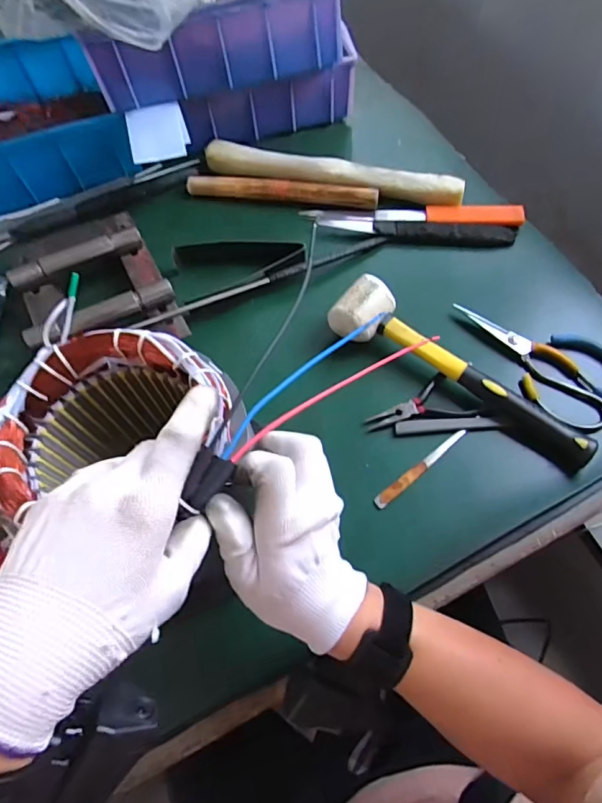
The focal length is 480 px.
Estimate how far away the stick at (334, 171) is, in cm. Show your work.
Edge pixels: (204, 155), (463, 194)
Physical size parallel to the image plane ≈ 32.7 cm
Apparent size = sqrt((463 - 204)^2 + (194 - 155)^2) = 262 px
Distance = focal length * physical size / apparent size = 480 * 32.7 / 262 = 59.9 cm
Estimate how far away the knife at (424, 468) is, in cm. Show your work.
Edge pixels: (375, 506), (465, 429)
Physical size parallel to the image plane ≈ 11.0 cm
Apparent size = sqrt((465 - 375)^2 + (506 - 429)^2) = 118 px
Distance = focal length * physical size / apparent size = 480 * 11.0 / 118 = 44.7 cm
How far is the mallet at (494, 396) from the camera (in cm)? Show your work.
Edge pixels: (342, 295), (578, 470)
Physical size parallel to the image plane ≈ 28.9 cm
Apparent size = sqrt((578 - 342)^2 + (470 - 295)^2) = 294 px
Distance = focal length * physical size / apparent size = 480 * 28.9 / 294 = 47.2 cm
